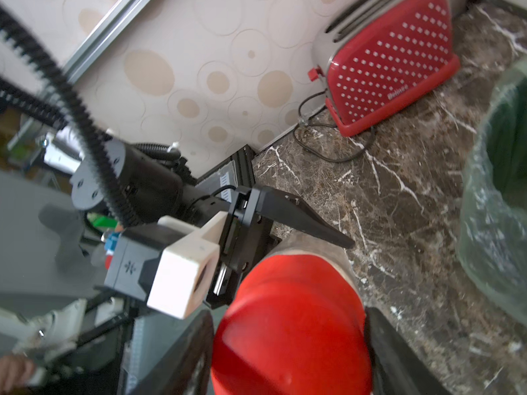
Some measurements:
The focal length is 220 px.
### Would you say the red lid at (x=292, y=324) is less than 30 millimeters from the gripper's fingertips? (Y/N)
Y.

